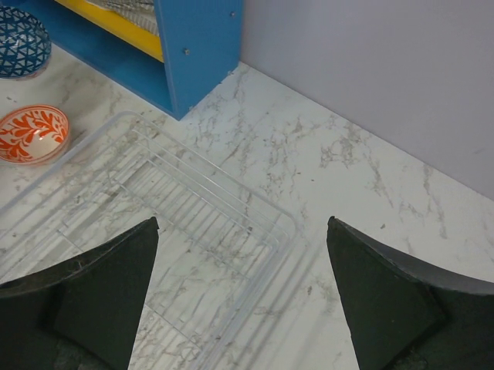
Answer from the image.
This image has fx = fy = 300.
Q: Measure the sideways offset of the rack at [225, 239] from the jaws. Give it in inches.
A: Left: 1.1 inches.
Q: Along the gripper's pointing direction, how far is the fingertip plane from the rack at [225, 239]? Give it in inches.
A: 6.5 inches.
